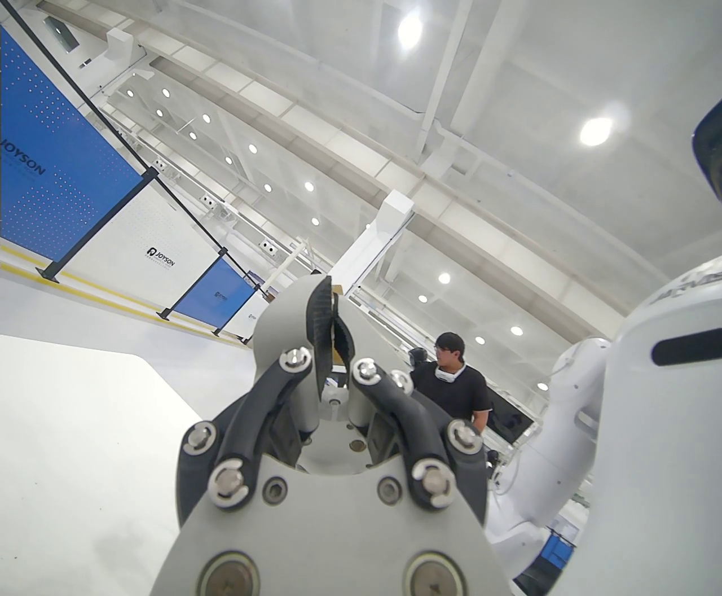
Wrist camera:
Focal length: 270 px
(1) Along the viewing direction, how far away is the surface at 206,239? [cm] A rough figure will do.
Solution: 302 cm
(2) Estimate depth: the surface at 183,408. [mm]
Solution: 600 mm
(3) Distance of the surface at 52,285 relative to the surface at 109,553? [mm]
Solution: 2414 mm
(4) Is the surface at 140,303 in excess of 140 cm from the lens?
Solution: yes
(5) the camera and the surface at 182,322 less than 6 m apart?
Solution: yes
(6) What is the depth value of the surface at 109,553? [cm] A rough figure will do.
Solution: 24 cm
